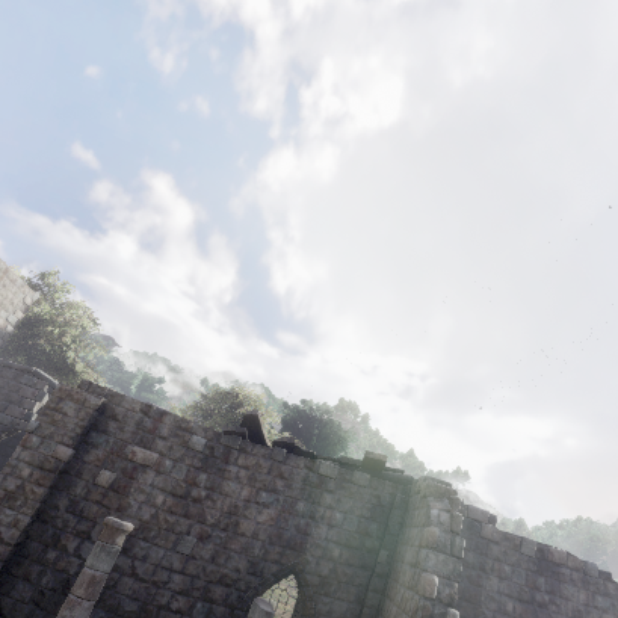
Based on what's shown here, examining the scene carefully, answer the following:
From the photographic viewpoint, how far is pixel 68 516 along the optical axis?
44.1 feet

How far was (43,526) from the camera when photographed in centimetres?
1336

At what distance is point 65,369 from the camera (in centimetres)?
3068

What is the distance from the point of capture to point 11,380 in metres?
21.9

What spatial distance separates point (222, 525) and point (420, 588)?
651 centimetres

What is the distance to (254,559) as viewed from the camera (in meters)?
13.1

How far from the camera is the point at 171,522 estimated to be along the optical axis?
1345 centimetres

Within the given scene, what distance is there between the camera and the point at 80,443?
14.2 m

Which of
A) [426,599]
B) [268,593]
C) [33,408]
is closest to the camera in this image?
[426,599]

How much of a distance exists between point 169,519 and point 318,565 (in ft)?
13.7

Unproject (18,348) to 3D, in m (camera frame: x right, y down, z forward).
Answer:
(-15.41, 2.28, 28.78)

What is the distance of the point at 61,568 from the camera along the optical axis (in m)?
12.9

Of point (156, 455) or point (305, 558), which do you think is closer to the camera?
point (305, 558)

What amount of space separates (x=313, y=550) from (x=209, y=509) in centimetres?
306

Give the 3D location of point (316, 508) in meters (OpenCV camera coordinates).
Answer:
(0.32, 5.69, 13.62)

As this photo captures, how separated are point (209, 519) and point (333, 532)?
339 cm

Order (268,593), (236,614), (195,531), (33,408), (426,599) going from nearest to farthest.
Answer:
(426,599) → (236,614) → (195,531) → (33,408) → (268,593)

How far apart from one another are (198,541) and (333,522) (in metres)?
3.59

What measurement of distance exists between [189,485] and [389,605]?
620 cm

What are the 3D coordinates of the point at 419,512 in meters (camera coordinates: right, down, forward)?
(2.70, 4.92, 11.16)

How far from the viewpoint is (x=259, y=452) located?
1432 centimetres

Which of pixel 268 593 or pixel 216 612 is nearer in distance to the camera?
pixel 216 612

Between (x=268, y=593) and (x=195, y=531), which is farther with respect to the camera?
(x=268, y=593)
